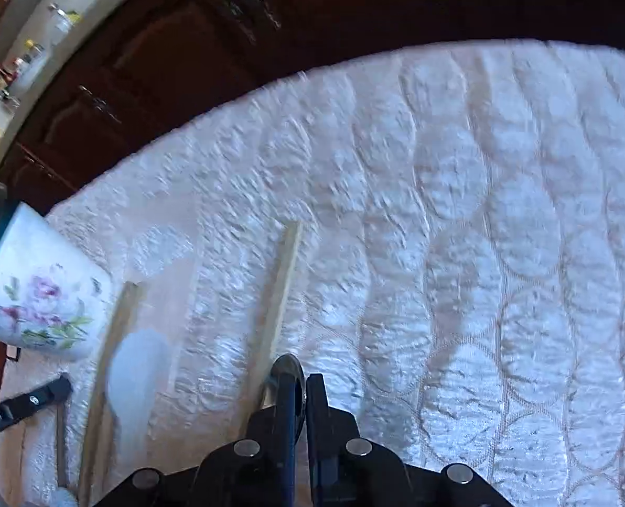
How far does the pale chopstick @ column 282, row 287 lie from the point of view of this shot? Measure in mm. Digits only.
157
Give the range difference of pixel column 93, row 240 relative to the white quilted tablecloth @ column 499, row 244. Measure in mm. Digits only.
151
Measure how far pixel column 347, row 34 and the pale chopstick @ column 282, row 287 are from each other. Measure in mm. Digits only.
524
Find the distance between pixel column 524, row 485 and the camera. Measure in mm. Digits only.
71
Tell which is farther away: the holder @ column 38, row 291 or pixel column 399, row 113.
holder @ column 38, row 291
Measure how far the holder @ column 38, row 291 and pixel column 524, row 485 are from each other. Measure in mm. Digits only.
302
